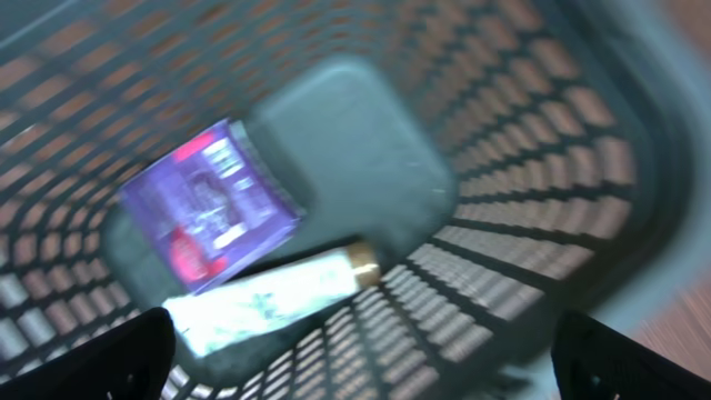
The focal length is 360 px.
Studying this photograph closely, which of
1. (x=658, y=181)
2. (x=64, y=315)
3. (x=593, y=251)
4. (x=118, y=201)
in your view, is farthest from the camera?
(x=118, y=201)

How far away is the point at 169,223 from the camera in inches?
13.34

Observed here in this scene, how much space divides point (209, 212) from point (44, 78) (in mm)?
167

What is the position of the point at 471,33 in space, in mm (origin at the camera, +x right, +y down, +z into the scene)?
(79, -115, 247)

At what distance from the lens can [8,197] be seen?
0.25 meters

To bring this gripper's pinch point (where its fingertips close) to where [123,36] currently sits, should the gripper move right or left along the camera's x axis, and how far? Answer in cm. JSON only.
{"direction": "left", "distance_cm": 13.2}

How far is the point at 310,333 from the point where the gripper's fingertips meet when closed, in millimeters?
315

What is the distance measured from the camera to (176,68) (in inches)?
9.91

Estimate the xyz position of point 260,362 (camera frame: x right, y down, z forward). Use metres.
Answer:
(-0.105, 0.175, 0.390)

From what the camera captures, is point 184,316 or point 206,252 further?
point 184,316

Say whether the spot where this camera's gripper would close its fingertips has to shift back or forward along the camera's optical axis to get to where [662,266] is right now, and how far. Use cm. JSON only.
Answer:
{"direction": "forward", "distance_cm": 9.0}

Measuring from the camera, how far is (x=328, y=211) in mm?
421

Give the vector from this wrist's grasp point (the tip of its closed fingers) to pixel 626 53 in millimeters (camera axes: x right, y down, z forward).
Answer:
(131, -105, 78)

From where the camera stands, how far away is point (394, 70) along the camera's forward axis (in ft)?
1.25

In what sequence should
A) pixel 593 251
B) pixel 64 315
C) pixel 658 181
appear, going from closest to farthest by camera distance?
pixel 658 181 < pixel 593 251 < pixel 64 315

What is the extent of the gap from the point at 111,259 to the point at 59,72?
24.5 centimetres

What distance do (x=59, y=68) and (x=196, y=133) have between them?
15.0 cm

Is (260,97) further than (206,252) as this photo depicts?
Yes

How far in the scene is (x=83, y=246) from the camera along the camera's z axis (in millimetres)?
353

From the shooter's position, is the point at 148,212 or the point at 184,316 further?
the point at 184,316

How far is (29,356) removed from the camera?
258mm

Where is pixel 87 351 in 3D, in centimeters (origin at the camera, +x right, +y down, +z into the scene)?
(-5.4, 3.0, 7.1)

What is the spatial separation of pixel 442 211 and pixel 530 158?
16.6 cm

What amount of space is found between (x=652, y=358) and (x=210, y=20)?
267 millimetres

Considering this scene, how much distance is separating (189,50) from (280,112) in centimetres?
17.1

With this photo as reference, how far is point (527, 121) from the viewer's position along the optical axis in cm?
25.3

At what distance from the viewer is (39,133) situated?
22.7 centimetres
